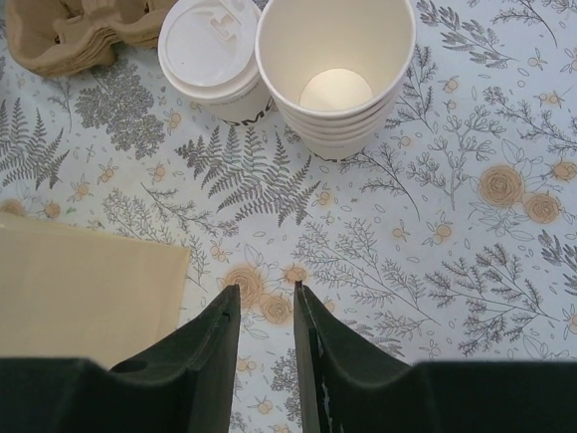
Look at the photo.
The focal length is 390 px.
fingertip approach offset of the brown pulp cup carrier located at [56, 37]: 362mm
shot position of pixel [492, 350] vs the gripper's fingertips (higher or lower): lower
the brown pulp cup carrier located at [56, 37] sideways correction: 234mm left
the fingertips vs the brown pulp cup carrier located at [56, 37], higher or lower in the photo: lower
